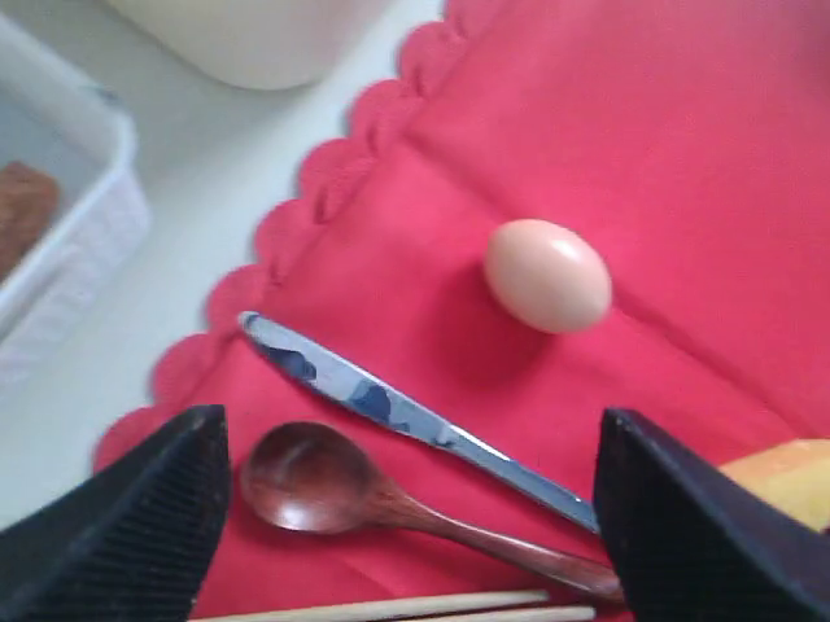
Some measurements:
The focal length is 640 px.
Prompt: If this image is rotated 90 degrees clockwise, would the egg located at 546,275 end up above or below the gripper?
Response: Below

Prompt: If I poke the red cloth located at 655,126 on its left side, will it slide toward the centre of the photo?
Response: No

